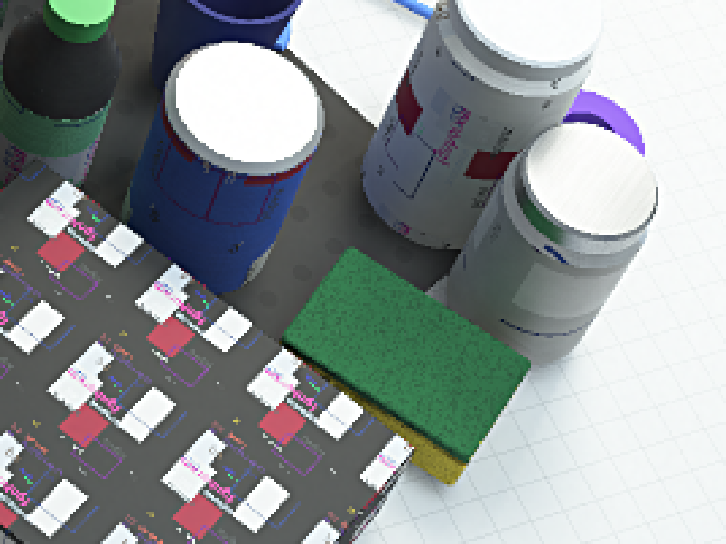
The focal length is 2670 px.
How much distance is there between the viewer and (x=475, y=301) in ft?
4.20

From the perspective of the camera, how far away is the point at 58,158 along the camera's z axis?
122.9cm

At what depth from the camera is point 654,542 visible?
4.174 feet

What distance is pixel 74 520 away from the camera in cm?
111.9

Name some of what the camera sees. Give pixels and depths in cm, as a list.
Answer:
- sponge (407, 361): 125.0 cm
- jar (553, 239): 122.0 cm

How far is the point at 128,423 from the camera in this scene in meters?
1.15

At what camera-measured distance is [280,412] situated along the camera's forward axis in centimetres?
117.6

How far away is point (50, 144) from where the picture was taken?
1219mm
